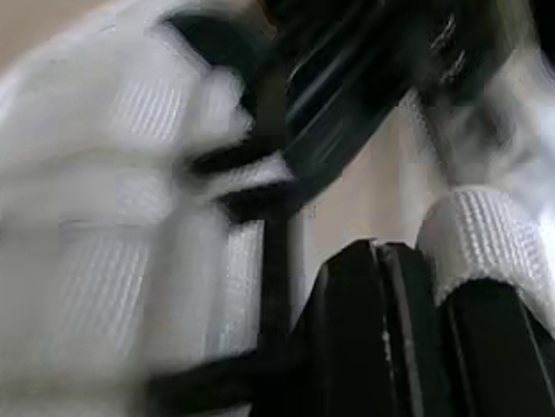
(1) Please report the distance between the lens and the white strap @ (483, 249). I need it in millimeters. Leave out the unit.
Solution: 74
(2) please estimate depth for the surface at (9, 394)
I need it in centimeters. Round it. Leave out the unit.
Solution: 7
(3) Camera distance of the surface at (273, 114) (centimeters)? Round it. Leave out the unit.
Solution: 12
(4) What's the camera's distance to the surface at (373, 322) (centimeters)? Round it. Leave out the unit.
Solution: 7
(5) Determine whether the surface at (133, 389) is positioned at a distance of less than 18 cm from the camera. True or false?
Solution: True.
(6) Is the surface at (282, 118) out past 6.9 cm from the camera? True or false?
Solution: True.
